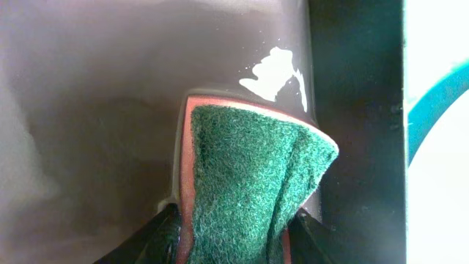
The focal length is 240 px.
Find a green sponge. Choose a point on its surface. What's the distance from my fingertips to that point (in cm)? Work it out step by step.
Where the fingertips would meet: at (232, 216), depth ≈ 9.5 cm
Green sponge: at (264, 158), depth ≈ 7.5 cm
Ahead = object depth - fingertip depth = 7.5 - 9.5 = -2.0 cm
Right of the fingertips ≈ 1.0 cm
Down from the fingertips ≈ -2.5 cm
Straight-line distance = √(ahead² + right² + down²) = √((-2.0)² + 1.0² + (-2.5)²) = 3.4 cm
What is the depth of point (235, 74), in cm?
9.1
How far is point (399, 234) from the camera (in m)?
0.07
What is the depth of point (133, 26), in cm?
8.4
